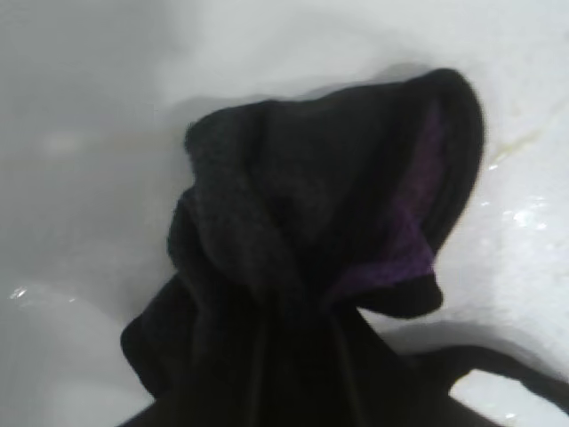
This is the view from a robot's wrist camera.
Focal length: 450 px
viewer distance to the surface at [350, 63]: 12.0 cm
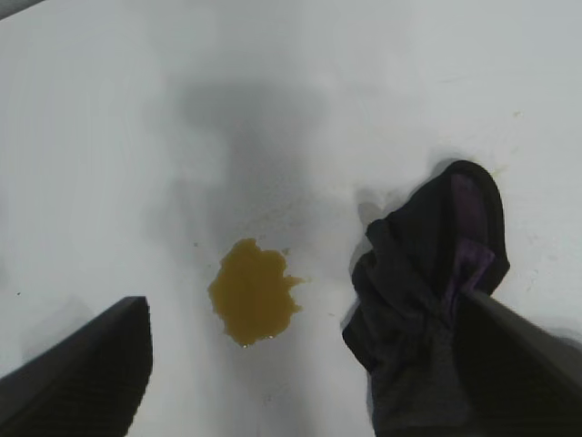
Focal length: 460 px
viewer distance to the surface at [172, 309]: 32.4 cm
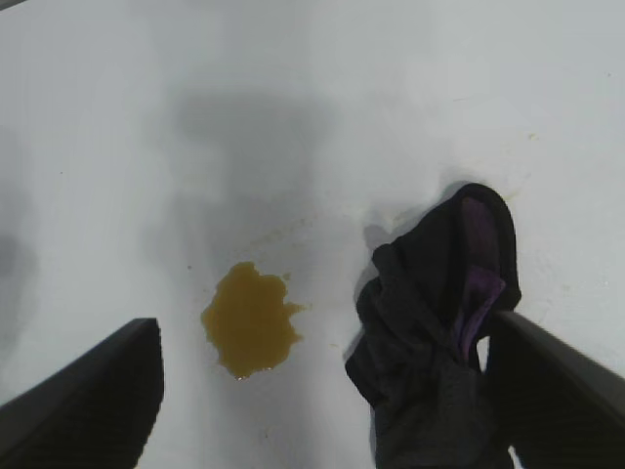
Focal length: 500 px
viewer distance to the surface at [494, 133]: 25.1 cm
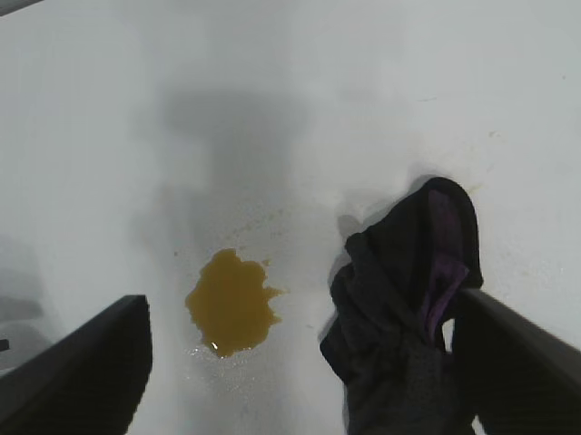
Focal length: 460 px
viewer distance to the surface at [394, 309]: 23.6 cm
